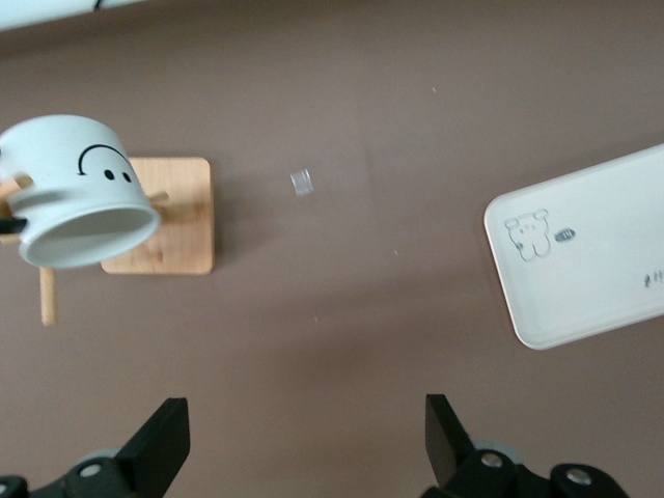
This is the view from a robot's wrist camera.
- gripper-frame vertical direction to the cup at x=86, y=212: up
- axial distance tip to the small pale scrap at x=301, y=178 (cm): 40.2
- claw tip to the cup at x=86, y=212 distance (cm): 24.3
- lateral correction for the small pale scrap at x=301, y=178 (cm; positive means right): -3.7
